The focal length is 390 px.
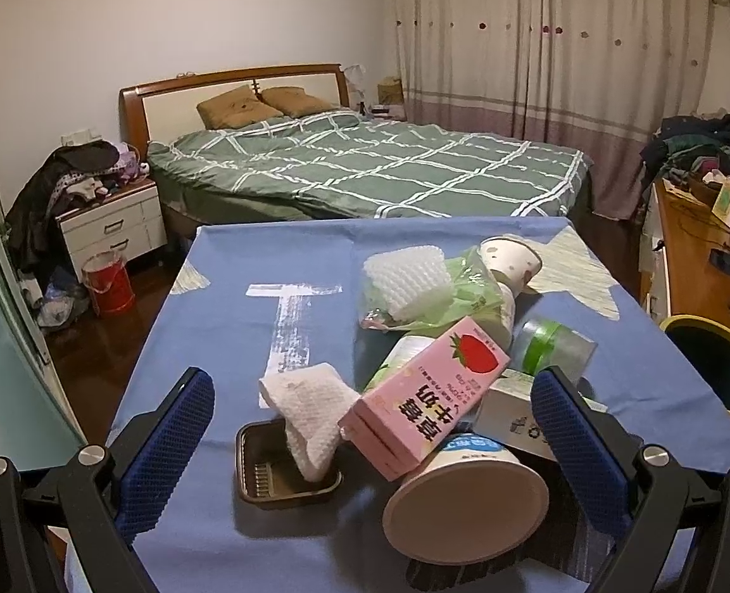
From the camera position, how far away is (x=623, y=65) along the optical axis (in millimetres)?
2079

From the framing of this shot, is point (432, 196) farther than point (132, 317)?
No

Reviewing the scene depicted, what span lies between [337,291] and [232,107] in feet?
7.306

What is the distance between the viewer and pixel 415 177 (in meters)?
1.475

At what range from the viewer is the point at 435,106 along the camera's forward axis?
319.6cm

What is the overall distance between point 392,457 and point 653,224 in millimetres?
1937

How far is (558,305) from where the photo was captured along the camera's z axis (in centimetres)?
44.2

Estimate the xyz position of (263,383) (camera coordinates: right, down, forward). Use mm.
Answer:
(-79, 69, 294)

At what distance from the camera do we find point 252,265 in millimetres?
523

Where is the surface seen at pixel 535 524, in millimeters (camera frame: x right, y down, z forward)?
(96, 132, 180)

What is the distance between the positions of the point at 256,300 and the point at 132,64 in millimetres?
2239

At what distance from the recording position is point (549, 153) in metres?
1.918

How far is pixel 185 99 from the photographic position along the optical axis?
2.023m

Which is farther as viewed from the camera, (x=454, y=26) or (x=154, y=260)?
(x=454, y=26)

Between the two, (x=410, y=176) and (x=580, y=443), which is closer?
(x=580, y=443)

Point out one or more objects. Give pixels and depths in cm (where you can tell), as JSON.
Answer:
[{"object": "green plastic bag", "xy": [465, 292], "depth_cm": 33.4}, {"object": "white foam net", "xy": [408, 277]}, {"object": "white tub", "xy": [465, 500], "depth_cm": 18.2}, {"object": "crumpled white tissue", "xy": [308, 413], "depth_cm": 26.1}, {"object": "small dark tray", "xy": [281, 470], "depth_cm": 26.8}, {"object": "tipped paper cup", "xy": [510, 258], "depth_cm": 43.4}]

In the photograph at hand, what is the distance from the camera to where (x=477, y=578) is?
0.632 ft

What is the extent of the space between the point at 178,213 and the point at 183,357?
1.682m
